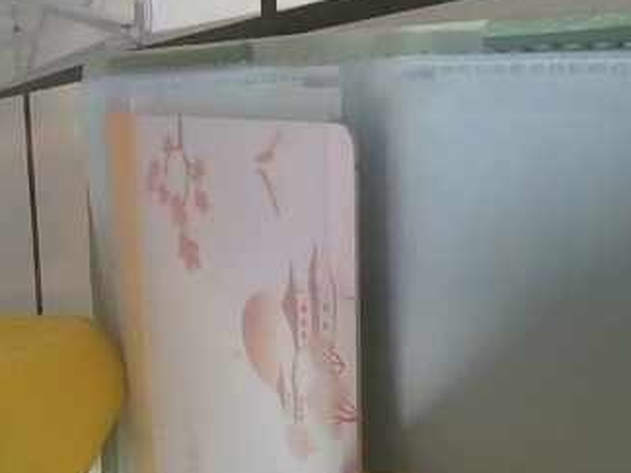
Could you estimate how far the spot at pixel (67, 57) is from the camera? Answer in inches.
~6.9 in

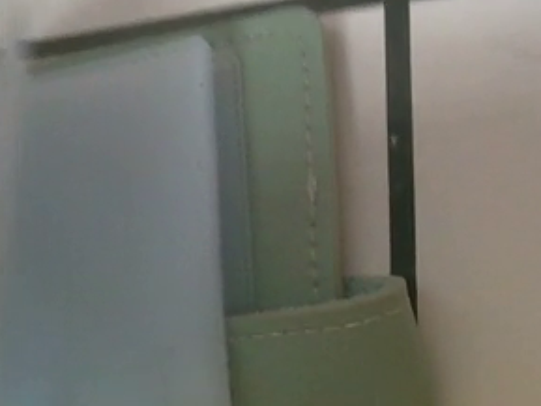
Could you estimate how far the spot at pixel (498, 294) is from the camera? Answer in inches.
~4.1 in

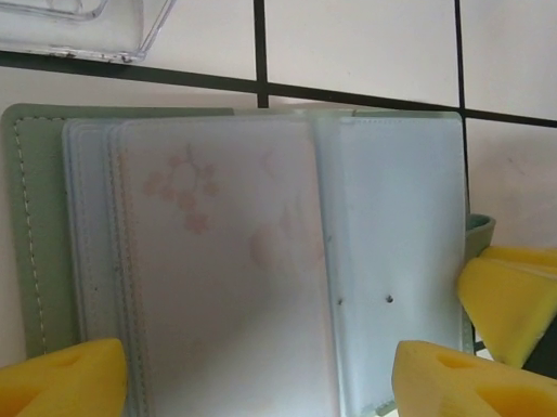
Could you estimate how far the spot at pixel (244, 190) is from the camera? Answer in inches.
~4.4 in

